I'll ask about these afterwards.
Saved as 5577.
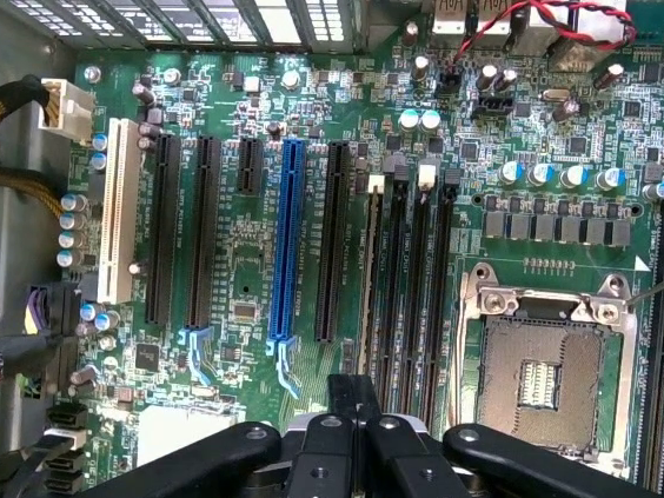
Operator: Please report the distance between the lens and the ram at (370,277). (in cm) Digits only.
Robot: 21.1
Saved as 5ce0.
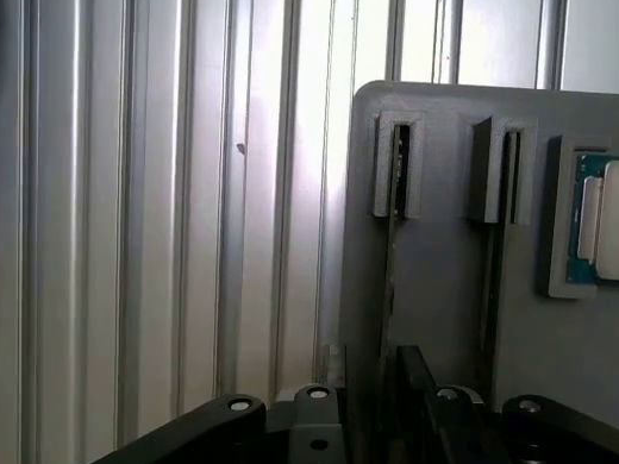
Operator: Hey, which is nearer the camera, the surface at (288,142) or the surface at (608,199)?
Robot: surface at (608,199)
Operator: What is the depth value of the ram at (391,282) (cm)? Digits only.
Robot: 16.9
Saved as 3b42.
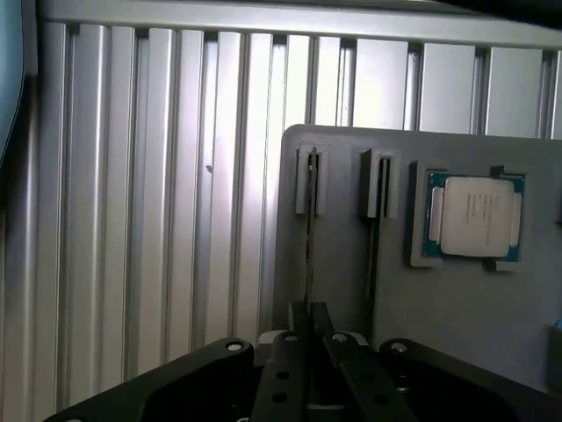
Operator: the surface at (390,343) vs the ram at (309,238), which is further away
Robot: ram at (309,238)
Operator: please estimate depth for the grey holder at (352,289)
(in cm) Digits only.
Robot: 19.8
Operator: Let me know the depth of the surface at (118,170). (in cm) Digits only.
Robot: 20.4
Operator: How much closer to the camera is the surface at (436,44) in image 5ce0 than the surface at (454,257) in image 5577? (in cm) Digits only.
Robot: 3.4
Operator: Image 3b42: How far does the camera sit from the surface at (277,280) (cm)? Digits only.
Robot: 20.0
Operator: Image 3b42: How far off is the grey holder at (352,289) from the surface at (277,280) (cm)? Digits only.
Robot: 4.3
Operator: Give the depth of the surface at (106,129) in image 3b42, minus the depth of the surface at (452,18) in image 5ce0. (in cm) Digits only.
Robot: 2.7
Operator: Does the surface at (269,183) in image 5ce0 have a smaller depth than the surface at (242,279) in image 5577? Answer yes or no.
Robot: yes
